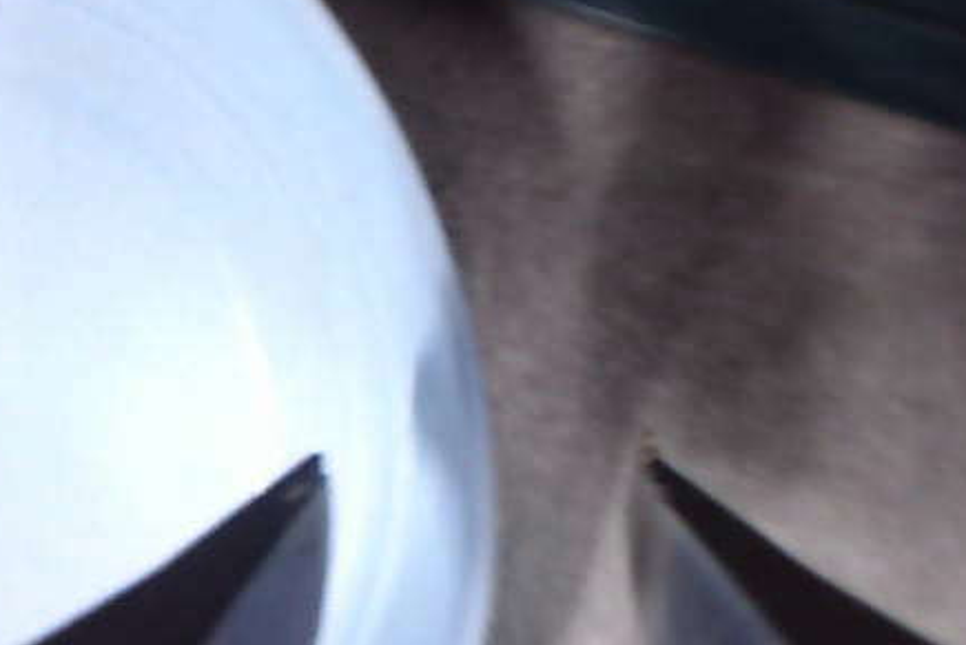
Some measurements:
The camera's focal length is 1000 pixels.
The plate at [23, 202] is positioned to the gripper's left.
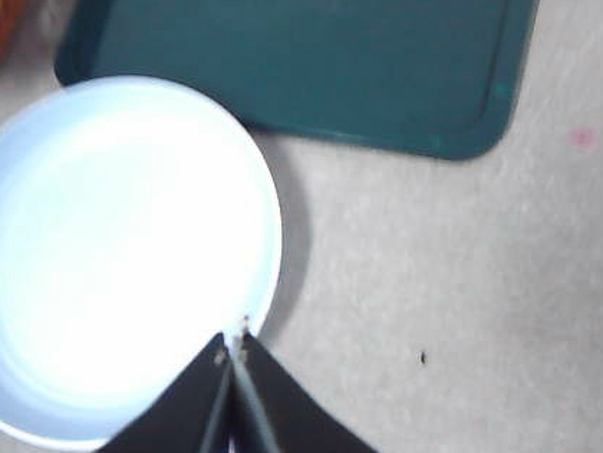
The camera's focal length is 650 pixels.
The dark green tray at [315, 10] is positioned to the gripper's right.
